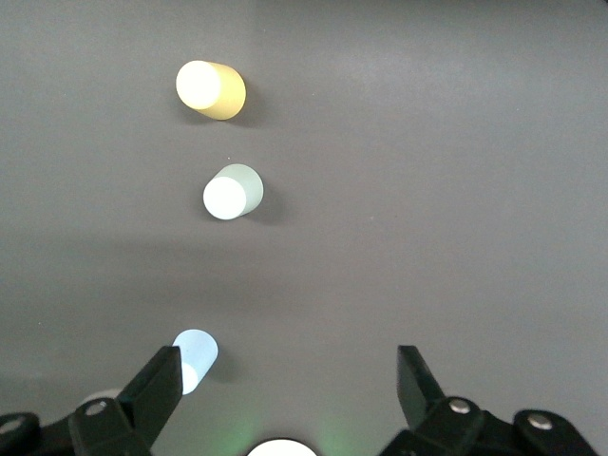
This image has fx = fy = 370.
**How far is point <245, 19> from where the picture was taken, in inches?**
19.8 in.

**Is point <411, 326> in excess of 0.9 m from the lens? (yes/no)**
No.

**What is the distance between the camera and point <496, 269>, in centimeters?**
58.5 cm.

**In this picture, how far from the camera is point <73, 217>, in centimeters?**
57.2 cm.

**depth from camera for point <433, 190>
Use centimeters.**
55.6 cm.

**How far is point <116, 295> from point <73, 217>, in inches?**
5.6 in.

